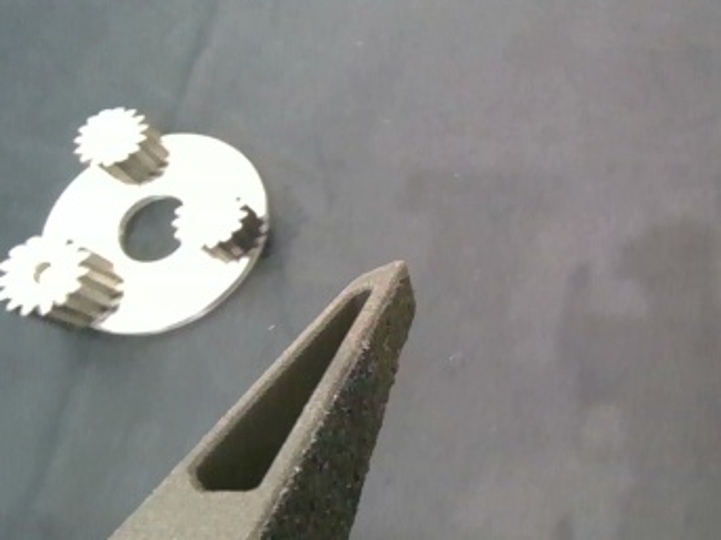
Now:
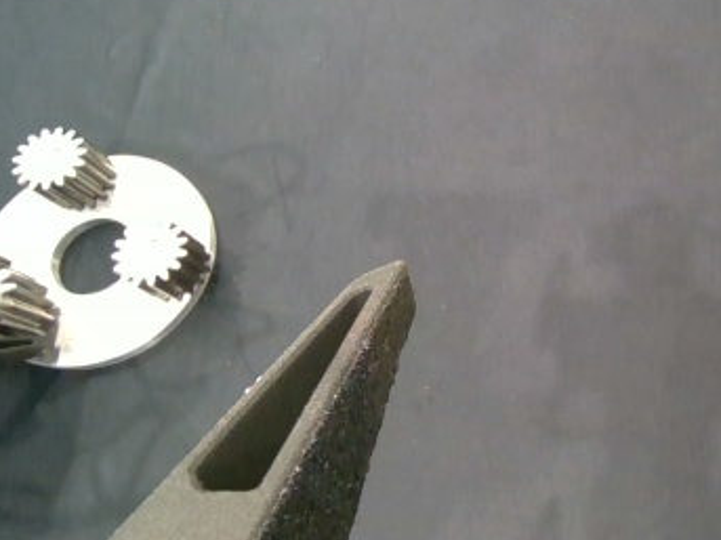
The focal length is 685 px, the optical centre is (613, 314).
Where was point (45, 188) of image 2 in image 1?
[107, 165]
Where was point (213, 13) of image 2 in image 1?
[262, 1]
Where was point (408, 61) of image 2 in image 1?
[446, 46]
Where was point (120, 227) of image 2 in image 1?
[177, 202]
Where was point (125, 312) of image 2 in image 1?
[184, 278]
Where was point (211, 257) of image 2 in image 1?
[265, 223]
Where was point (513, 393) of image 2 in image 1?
[543, 361]
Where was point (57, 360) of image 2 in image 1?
[123, 326]
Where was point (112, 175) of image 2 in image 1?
[166, 153]
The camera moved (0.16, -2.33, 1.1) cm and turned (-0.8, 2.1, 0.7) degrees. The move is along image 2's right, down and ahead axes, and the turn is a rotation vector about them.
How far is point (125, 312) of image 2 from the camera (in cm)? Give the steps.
Match in image 1: (184, 278)
Lens distortion: small
With the camera's turn undone = (184, 278) rotated by (0.8, -2.1, -0.7) degrees = (147, 273)
Shift in y = 273 − 312 = -39 px
Pixels from centre = 273 − 314 = -41 px
Depth = (focal length × move down − pixels from centre × move ahead) ÷ shift = (685 × (-2.33) − (-41) × 1.1) ÷ (-39) = (-1596.05 − (-45.1)) ÷ (-39) = -1550.95 ÷ (-39) = 39.8 cm
